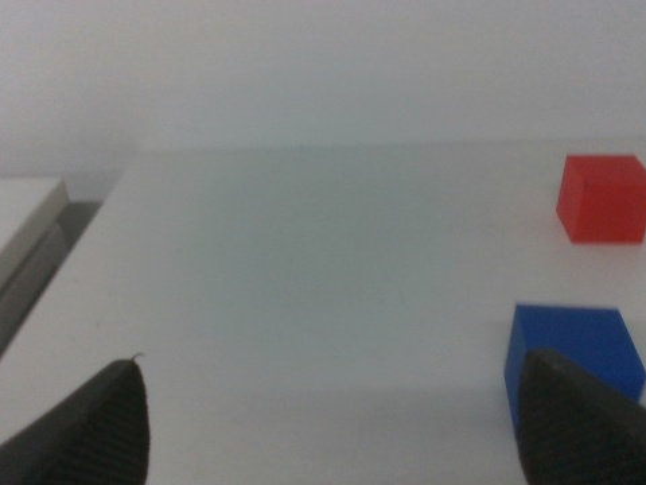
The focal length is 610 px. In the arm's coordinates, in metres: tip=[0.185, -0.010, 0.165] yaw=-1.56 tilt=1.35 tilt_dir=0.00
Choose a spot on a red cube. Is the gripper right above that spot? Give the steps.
Red cube: pixel (610, 187)
Where the gripper would land: below the image
Offset right in the image ≈ 0.210 m
Offset up in the image ≈ 0.299 m
Image right, in the arm's axes = (cos(yaw), sin(yaw)) = (cos(-1.56), sin(-1.56)) = (0.011, -1.000)
Image up, in the arm's axes = (-sin(yaw), cos(yaw)) = (1.000, 0.011)
Move = offset right · image right + offset up · image up = 0.210 · (0.011, -1.000) + 0.299 · (1.000, 0.011) = (0.301, -0.207) m
New position = tip + move = (0.185, -0.010) + (0.301, -0.207) = (0.486, -0.217) m
Length of the move = √(0.301² + (-0.207)²) = 0.365 m
Lined up (within 0.02 m)? 0.365 ≥ 0.02, so no
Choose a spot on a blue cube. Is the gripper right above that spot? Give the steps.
Blue cube: pixel (583, 332)
Where the gripper would land: below the image
Offset right in the image ≈ 0.132 m
Offset up in the image ≈ 0.145 m
Image right, in the arm's axes = (cos(yaw), sin(yaw)) = (cos(-1.56), sin(-1.56)) = (0.011, -1.000)
Image up, in the arm's axes = (-sin(yaw), cos(yaw)) = (1.000, 0.011)
Move = offset right · image right + offset up · image up = 0.132 · (0.011, -1.000) + 0.145 · (1.000, 0.011) = (0.146, -0.130) m
New position = tip + move = (0.185, -0.010) + (0.146, -0.130) = (0.331, -0.140) m
Length of the move = √(0.146² + (-0.130)²) = 0.195 m
Lined up (within 0.02 m)? 0.195 ≥ 0.02, so no
